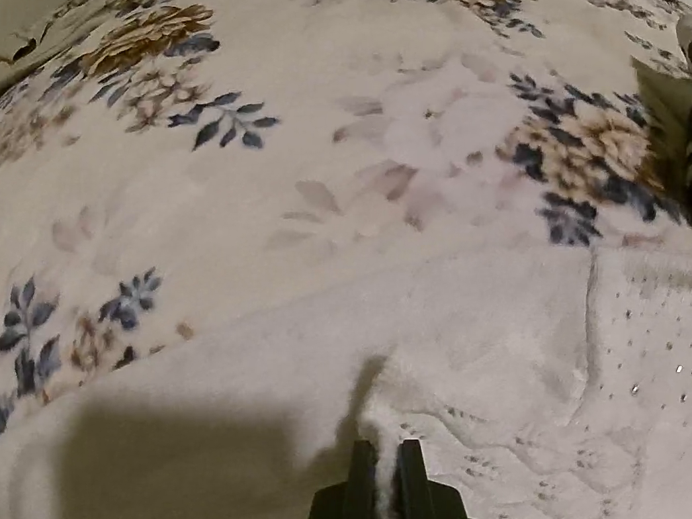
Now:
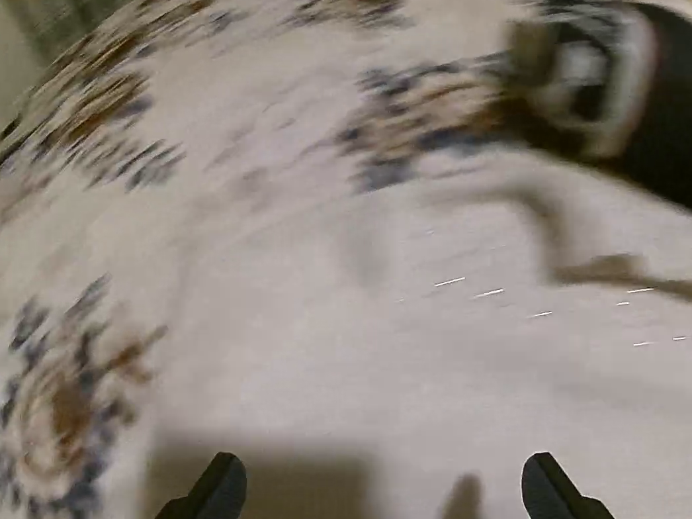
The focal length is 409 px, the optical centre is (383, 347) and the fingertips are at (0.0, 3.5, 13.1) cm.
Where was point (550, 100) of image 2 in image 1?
out of view
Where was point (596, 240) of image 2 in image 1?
out of view
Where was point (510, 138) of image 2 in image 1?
[672, 207]
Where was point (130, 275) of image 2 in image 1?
[202, 270]
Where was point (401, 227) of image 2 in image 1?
[613, 301]
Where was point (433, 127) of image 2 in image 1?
[611, 172]
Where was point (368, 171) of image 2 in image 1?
[558, 211]
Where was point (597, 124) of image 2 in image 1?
out of view
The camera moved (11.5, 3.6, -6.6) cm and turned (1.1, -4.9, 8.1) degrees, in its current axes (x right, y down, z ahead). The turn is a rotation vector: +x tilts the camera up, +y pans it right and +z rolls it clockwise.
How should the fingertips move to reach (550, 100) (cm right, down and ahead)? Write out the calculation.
Match in image 1: out of view, so can't triangulate
Depth ≈ 23.1 cm
Right of the camera ≈ 11.7 cm
Down from the camera ≈ -17.3 cm
Offset = (right, down, depth) - fingertips = (11.7, -17.3, 23.1) - (0.0, 3.5, 13.1) = (11.7, -20.8, 10.0) cm
Between the fingers? no
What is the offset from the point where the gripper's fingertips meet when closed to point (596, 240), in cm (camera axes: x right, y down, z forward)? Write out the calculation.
Match in image 1: out of view, so can't triangulate
Depth ≈ 22.8 cm
Right of the camera ≈ 13.6 cm
Down from the camera ≈ -6.8 cm
Offset = (right, down, depth) - fingertips = (13.6, -6.8, 22.8) - (0.0, 3.5, 13.1) = (13.6, -10.3, 9.7) cm
Between the fingers? no
